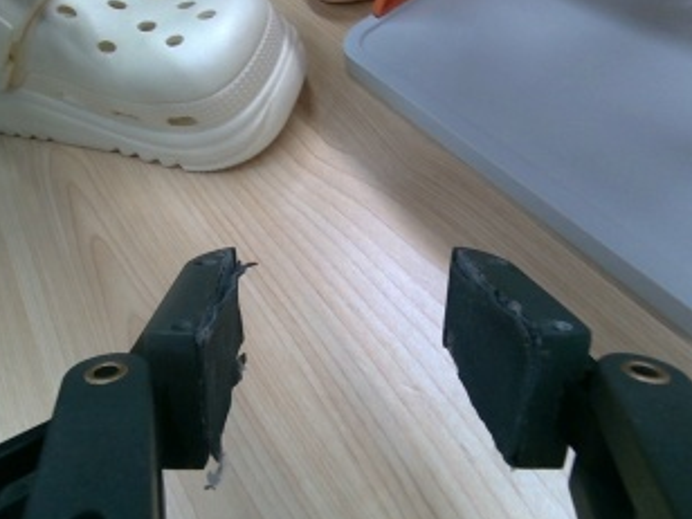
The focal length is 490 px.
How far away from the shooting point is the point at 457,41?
0.856 feet

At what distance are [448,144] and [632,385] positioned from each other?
179mm

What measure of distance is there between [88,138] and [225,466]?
0.671 feet

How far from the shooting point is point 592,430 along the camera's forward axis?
2.83 inches

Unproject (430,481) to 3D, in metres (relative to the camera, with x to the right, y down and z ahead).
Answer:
(0.028, 0.074, 0.166)

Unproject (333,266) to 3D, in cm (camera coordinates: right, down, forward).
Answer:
(-0.6, 0.3, 21.4)

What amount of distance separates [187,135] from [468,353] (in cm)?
19.4

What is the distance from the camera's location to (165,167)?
0.866ft

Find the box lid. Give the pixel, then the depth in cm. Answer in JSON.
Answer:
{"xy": [618, 126], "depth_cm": 21.5}

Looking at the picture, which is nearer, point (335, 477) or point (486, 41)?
point (335, 477)

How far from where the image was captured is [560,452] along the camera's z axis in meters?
0.08

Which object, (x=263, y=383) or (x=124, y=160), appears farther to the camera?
(x=124, y=160)

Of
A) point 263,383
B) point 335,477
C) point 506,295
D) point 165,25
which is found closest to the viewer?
point 506,295

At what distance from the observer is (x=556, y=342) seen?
0.240 ft

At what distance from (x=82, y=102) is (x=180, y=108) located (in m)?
0.07

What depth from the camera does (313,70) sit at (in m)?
0.28

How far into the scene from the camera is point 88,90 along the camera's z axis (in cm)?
23.6

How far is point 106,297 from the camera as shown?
0.23 metres
